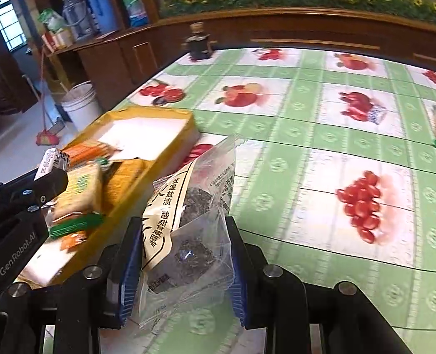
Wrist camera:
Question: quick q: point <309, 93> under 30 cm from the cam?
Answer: No

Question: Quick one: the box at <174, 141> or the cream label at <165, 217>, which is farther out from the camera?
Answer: The box

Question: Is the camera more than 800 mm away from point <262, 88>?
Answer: No

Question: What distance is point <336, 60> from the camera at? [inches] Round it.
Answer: 19 in

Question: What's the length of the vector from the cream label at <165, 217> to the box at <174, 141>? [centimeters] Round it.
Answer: 20 cm

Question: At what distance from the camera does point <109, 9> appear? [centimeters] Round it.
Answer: 126 cm

